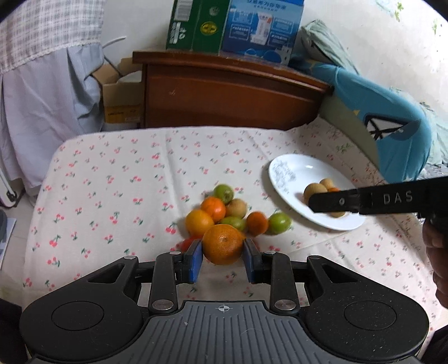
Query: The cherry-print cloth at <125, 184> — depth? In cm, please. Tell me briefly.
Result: Looks like 28.6 cm.
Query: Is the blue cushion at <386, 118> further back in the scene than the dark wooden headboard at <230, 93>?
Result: no
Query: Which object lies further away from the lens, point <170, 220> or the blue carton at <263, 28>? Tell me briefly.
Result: The blue carton at <263, 28> is further away.
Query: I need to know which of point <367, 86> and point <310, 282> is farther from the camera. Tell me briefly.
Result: Point <367, 86>.
